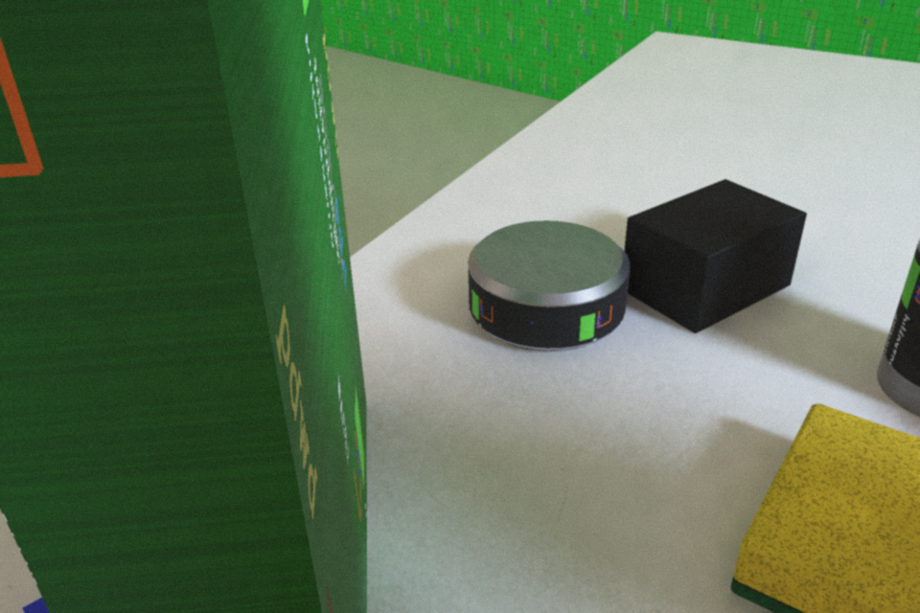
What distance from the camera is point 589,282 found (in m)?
0.409

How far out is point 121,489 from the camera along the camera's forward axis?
0.144 m

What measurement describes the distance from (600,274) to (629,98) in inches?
14.39

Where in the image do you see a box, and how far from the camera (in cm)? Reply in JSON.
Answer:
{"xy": [712, 253], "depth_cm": 40.6}

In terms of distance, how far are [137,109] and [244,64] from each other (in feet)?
0.072

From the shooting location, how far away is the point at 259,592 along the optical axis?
6.38 inches

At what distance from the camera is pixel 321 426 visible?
19.2 centimetres

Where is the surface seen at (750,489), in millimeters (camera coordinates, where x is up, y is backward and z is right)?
(-75, -338, 119)

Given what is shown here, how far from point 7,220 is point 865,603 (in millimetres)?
266

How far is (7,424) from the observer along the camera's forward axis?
5.26 inches

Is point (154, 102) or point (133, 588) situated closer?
point (154, 102)

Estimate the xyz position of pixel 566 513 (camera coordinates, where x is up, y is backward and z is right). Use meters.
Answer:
(-0.083, -0.330, 0.043)

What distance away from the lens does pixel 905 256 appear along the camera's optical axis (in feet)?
1.610

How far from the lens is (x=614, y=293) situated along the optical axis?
412 millimetres

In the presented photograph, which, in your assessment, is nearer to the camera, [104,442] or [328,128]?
[104,442]

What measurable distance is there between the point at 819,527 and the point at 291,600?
0.203 metres

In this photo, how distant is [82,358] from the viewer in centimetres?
12.8

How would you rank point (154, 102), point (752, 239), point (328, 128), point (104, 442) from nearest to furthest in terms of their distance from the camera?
point (154, 102) < point (104, 442) < point (328, 128) < point (752, 239)
